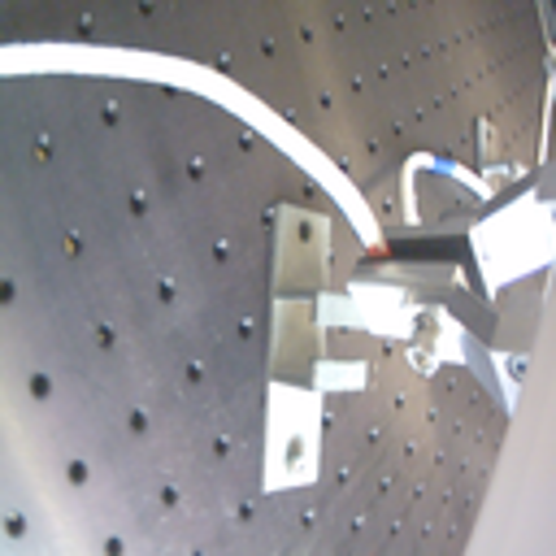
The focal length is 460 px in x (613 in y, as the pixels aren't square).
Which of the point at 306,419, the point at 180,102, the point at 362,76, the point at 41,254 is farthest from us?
the point at 362,76

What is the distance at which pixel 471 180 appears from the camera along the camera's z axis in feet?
0.808

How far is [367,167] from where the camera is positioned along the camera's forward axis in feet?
0.724

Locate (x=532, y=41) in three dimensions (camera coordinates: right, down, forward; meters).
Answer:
(0.254, -0.178, 0.391)

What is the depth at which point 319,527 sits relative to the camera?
0.199m

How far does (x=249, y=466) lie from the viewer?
175 mm

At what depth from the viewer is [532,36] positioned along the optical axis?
15.40 inches

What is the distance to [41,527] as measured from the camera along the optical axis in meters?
0.126

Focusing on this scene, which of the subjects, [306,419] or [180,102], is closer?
[180,102]

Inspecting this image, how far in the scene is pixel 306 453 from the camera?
0.189m

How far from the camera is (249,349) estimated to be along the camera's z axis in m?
0.176

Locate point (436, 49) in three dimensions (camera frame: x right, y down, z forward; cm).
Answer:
(10.2, -11.0, 26.8)

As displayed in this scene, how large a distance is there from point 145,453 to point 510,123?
338 millimetres

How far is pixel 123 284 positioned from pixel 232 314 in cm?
4.3

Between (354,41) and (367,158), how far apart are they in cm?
4.5

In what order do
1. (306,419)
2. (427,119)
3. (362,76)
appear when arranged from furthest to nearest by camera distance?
1. (427,119)
2. (362,76)
3. (306,419)

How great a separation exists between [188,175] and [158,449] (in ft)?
0.239

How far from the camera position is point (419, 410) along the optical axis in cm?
24.8

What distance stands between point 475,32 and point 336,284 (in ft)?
0.696

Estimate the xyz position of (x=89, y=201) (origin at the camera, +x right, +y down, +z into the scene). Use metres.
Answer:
(-0.059, -0.019, 0.138)

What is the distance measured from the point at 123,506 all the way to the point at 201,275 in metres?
0.066

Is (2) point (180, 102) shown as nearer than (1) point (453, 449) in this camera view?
Yes

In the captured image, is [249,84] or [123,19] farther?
[249,84]
